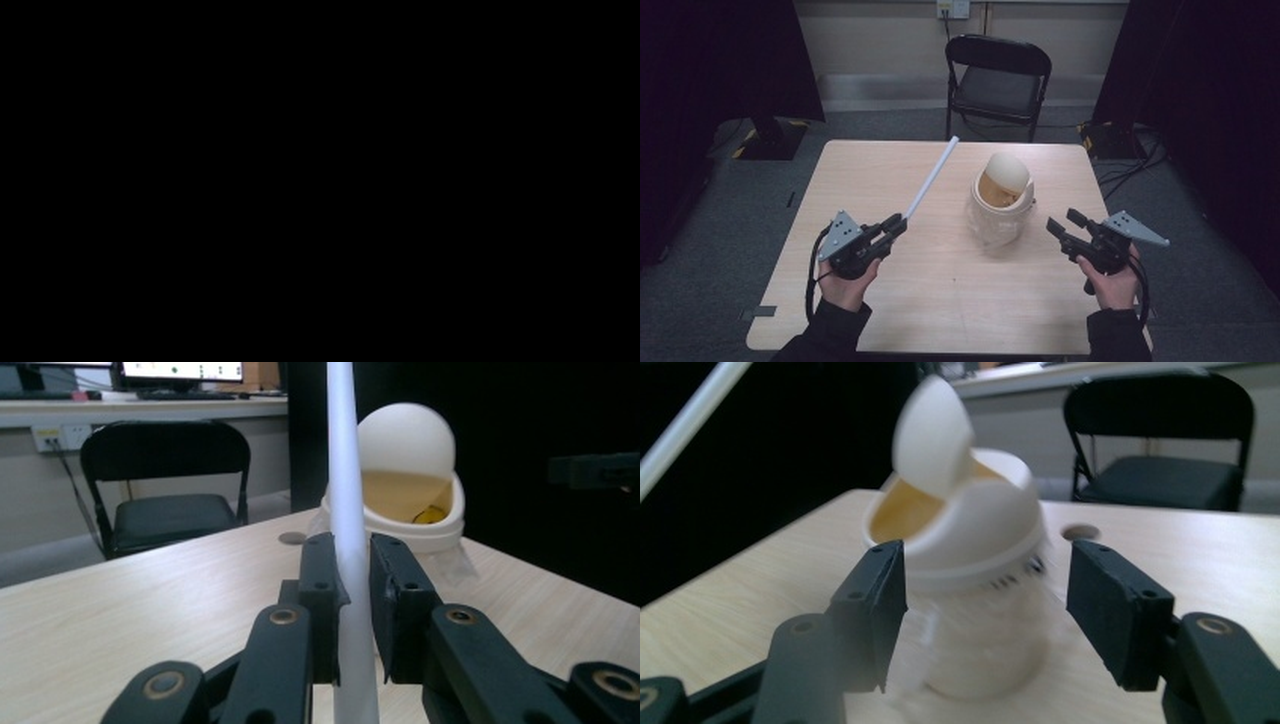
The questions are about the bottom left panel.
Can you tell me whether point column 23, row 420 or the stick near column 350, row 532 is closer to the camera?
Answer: stick near column 350, row 532
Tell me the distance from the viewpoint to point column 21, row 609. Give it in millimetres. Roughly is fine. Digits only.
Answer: 371
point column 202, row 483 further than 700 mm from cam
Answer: yep
